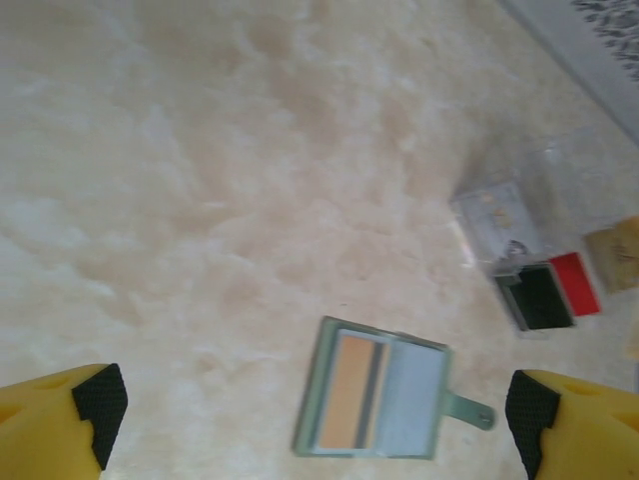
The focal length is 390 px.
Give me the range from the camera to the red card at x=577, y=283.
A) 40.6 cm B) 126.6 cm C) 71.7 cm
A
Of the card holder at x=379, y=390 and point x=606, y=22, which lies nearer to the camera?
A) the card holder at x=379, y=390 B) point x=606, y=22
A
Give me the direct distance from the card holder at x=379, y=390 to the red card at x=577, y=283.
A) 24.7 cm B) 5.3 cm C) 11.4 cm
A
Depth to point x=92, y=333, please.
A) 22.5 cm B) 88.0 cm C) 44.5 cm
A
